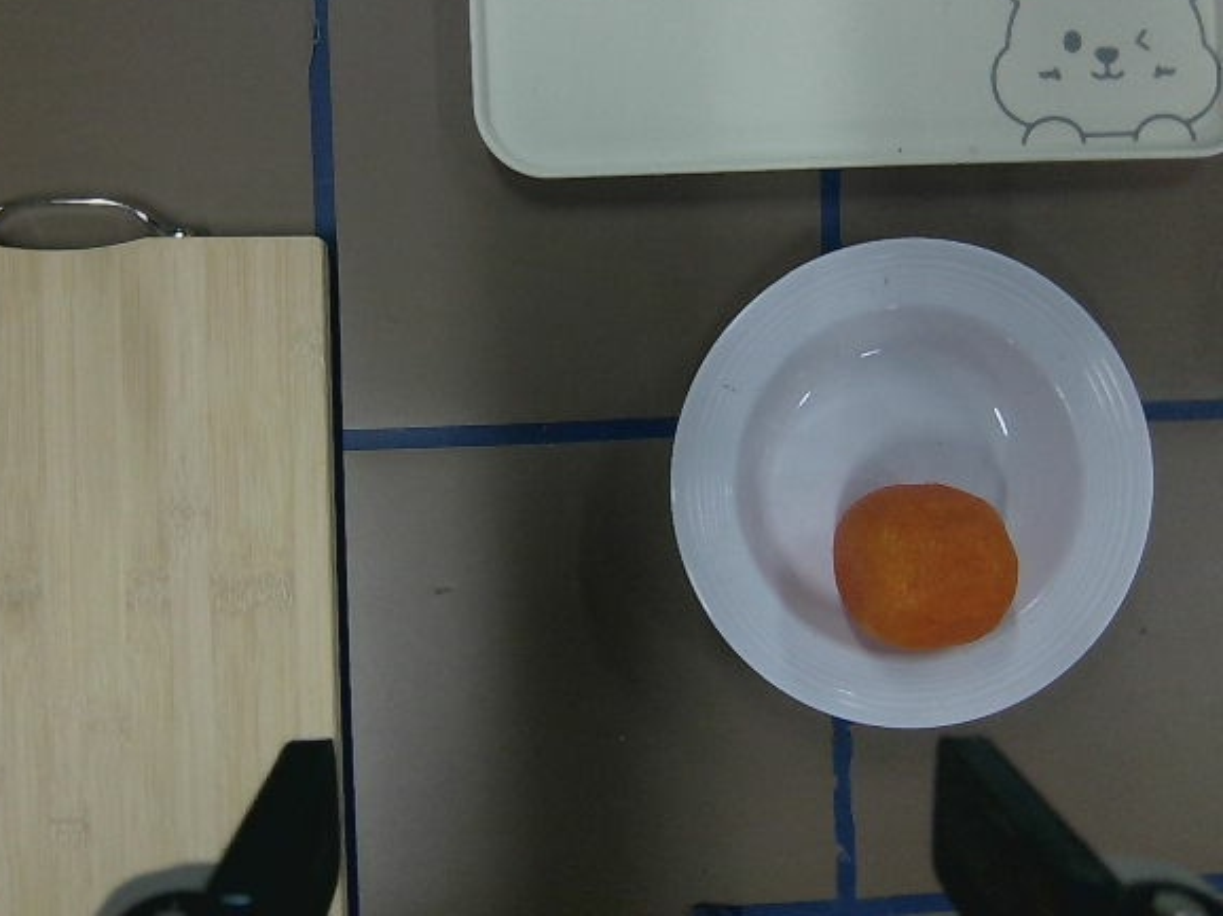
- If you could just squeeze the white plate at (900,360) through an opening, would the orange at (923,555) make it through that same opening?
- yes
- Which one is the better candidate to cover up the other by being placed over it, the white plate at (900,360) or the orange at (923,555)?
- the white plate
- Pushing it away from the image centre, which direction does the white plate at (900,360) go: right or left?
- right
